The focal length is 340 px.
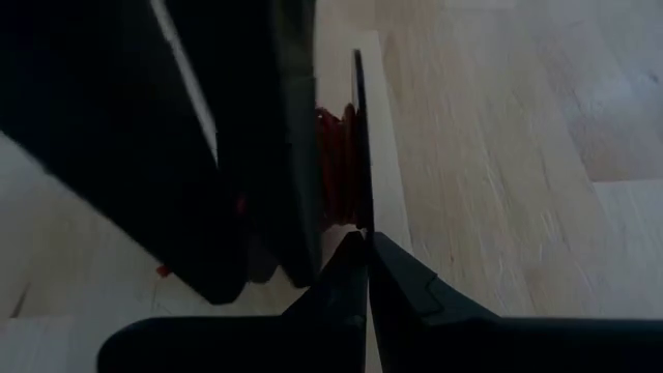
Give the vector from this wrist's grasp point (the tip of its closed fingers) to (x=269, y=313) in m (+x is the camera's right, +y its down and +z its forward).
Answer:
(-0.034, 0.027, 0.014)

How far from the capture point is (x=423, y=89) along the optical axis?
0.560ft

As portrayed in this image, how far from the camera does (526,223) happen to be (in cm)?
14.0

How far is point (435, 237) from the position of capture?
0.449 ft

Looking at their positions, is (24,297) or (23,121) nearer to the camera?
(23,121)

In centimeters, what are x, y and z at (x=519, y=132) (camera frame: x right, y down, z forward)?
(8.8, -2.7, 16.0)

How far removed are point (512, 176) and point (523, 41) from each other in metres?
0.089

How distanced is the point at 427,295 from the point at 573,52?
19.1cm

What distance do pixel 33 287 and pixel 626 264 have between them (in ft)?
0.755

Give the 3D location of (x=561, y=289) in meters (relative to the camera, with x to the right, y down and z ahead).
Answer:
(0.087, 0.038, 0.128)

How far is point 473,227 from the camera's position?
13.9cm

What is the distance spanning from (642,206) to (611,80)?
73 millimetres

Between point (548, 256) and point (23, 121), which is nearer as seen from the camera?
point (23, 121)

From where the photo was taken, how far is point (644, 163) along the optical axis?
0.154 meters

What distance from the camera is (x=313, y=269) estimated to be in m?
0.074

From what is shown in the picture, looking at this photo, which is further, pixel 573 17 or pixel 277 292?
pixel 573 17

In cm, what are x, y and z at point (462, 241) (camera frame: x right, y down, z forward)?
(5.1, 2.1, 13.6)

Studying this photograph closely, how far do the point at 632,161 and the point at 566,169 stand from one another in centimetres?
3.3

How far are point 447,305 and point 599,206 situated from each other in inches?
4.93

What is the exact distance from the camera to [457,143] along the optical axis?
0.157 metres

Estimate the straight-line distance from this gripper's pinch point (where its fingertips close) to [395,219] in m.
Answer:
0.035

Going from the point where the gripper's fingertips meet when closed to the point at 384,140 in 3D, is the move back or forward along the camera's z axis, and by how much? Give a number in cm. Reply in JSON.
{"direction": "forward", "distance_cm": 4.8}

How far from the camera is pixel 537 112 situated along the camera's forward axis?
0.543 ft

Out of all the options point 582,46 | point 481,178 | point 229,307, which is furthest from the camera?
point 582,46

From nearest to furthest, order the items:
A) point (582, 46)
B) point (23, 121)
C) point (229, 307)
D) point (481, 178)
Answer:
1. point (23, 121)
2. point (229, 307)
3. point (481, 178)
4. point (582, 46)

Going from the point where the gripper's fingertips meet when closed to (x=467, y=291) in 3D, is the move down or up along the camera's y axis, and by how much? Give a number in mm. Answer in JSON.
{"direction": "down", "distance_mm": 20}

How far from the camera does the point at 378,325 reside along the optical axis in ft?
0.280
